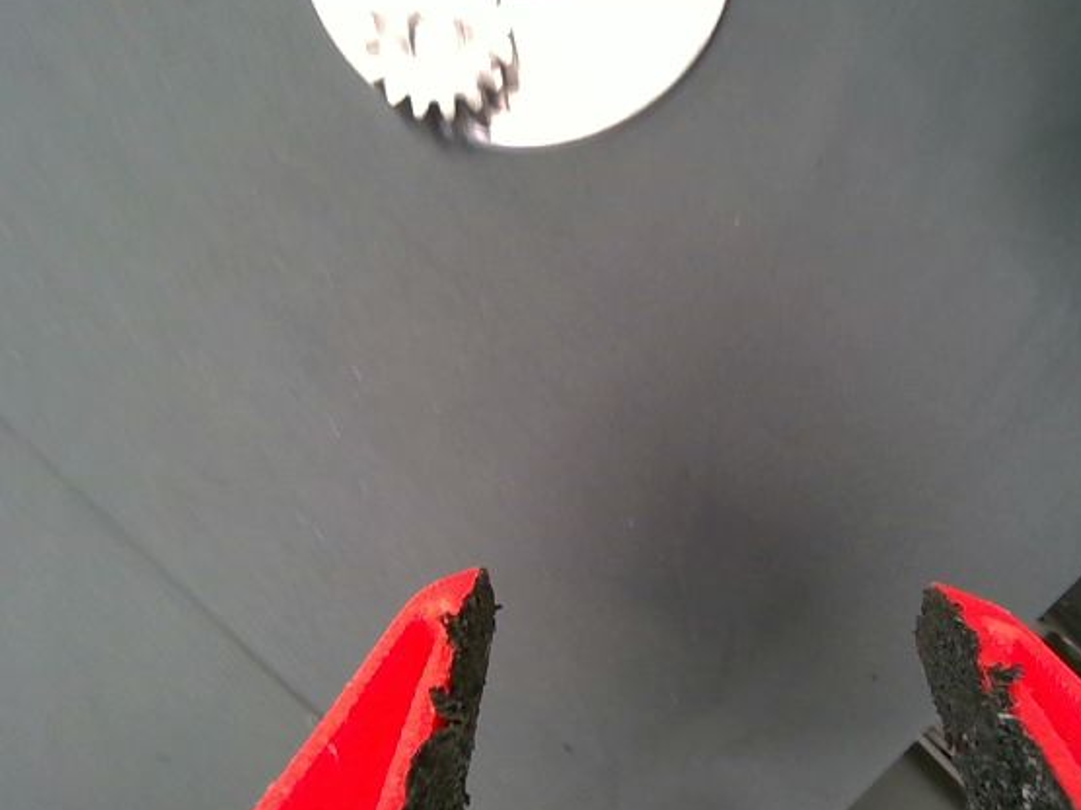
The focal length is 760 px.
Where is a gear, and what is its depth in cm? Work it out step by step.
Pixel: (443, 47)
Endpoints: (385, 84), (511, 28)
Span in pixels = sqrt((511 - 385)^2 + (84 - 28)^2) = 138 px
Physical span: about 4.3 cm
Distance = focal length * physical span / span in pixels = 760 * 4.3 / 138 = 23.7 cm
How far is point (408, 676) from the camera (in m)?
0.077
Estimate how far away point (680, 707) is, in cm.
25.6
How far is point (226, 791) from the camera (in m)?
0.245
